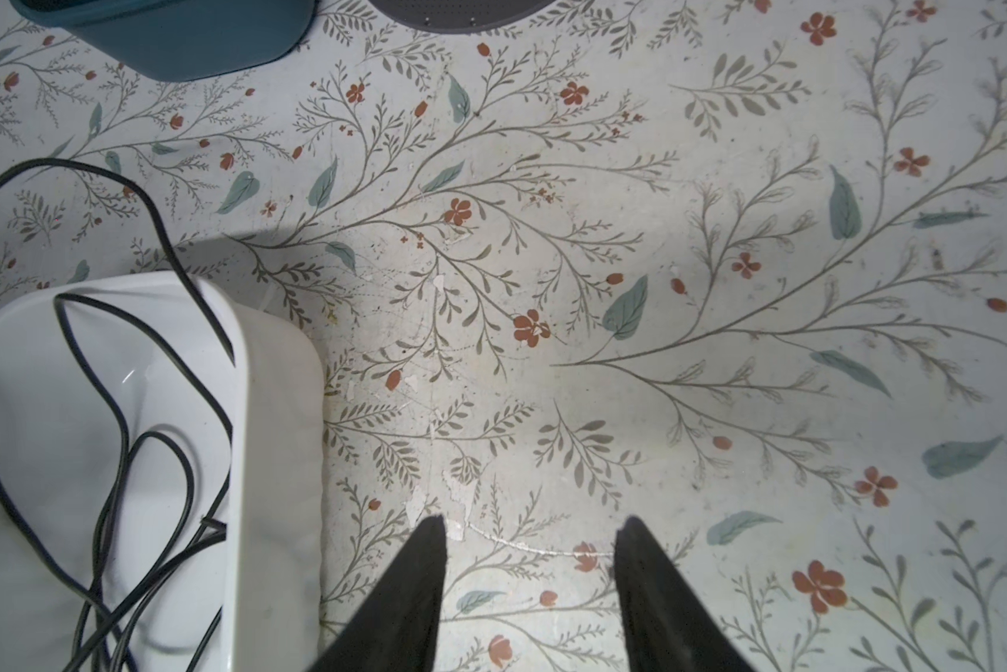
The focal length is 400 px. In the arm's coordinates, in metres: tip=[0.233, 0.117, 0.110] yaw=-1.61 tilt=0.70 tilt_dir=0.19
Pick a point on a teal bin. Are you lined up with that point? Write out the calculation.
Teal bin: pixel (194, 24)
Going straight down, the gripper lands at: (568, 470)
Error right in the image ~ -0.199 m
Error up in the image ~ 0.227 m
Image right, in the arm's axes = (cos(yaw), sin(yaw)) = (cos(-1.61), sin(-1.61)) = (-0.039, -0.999)
Image up, in the arm's axes = (-sin(yaw), cos(yaw)) = (0.999, -0.039)
Move = error right * image right + error up * image up = -0.199 * (-0.039, -0.999) + 0.227 * (0.999, -0.039) = (0.235, 0.190) m
Target = tip + move = (0.233, 0.117) + (0.235, 0.190) = (0.468, 0.307) m
Distance to move = sqrt(0.235**2 + 0.190**2) = 0.302 m
Lined up (within 0.02 m)? 0.302 >= 0.02, so no
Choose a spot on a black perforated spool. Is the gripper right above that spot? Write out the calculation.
Black perforated spool: pixel (437, 0)
Going straight down, the gripper lands at: (568, 470)
Error right in the image ~ -0.073 m
Error up in the image ~ 0.261 m
Image right, in the arm's axes = (cos(yaw), sin(yaw)) = (cos(-1.61), sin(-1.61)) = (-0.039, -0.999)
Image up, in the arm's axes = (-sin(yaw), cos(yaw)) = (0.999, -0.039)
Move = error right * image right + error up * image up = -0.073 * (-0.039, -0.999) + 0.261 * (0.999, -0.039) = (0.264, 0.063) m
Target = tip + move = (0.233, 0.117) + (0.264, 0.063) = (0.497, 0.180) m
Distance to move = sqrt(0.264**2 + 0.063**2) = 0.271 m
Lined up (within 0.02 m)? 0.271 >= 0.02, so no
